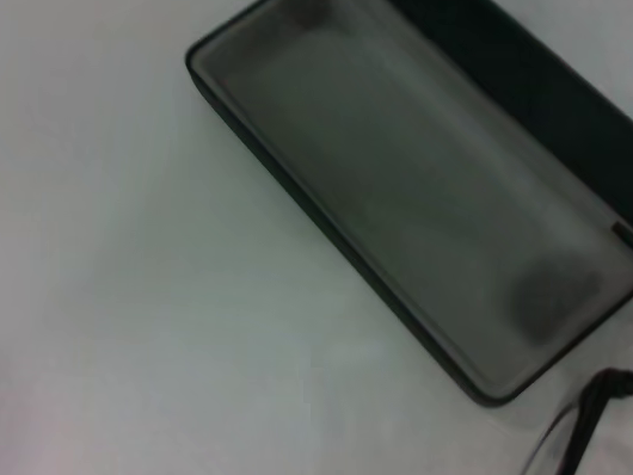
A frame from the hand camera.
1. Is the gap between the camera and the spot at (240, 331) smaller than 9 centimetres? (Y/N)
N
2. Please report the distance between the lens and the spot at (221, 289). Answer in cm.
Around 23.1 centimetres.
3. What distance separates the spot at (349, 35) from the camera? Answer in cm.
About 26.2 centimetres.
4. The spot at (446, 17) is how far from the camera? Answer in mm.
255 millimetres or so.
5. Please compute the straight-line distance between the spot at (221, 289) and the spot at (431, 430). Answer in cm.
approx 7.8 centimetres
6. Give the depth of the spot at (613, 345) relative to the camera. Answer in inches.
8.5 inches or so.
